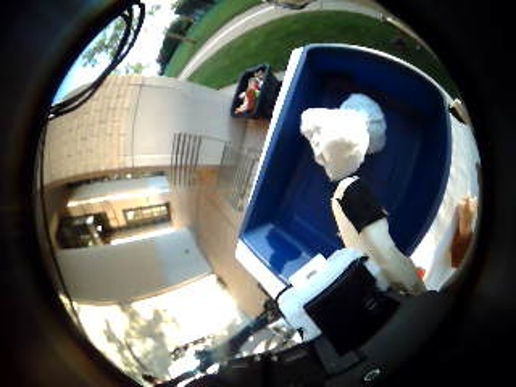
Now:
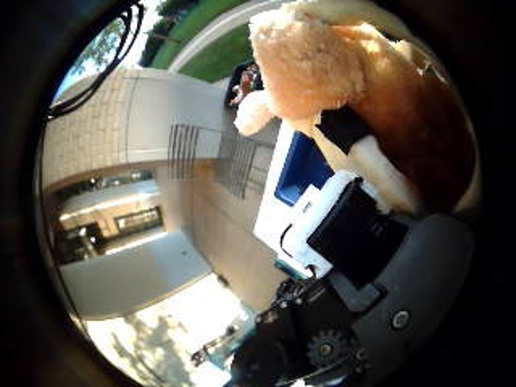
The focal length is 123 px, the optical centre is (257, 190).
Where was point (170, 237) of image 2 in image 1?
[174, 235]
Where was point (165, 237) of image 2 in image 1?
[170, 234]
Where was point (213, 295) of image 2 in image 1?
[211, 295]
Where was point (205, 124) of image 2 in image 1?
[209, 133]
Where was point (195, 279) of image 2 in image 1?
[195, 278]
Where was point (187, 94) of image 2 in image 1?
[192, 101]
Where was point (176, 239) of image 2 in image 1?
[180, 237]
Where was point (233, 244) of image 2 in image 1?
[233, 249]
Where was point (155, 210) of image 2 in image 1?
[164, 206]
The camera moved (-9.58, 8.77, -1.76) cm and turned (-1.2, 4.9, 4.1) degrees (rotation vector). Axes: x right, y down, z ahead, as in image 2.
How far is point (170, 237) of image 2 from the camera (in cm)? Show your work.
Same point in image 1: (174, 235)
Lens distortion: too large to triangulate
Estimated depth ≈ 336.4 cm
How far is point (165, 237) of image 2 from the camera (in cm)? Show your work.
Same point in image 1: (170, 234)
Lens distortion: too large to triangulate
Estimated depth ≈ 330.9 cm
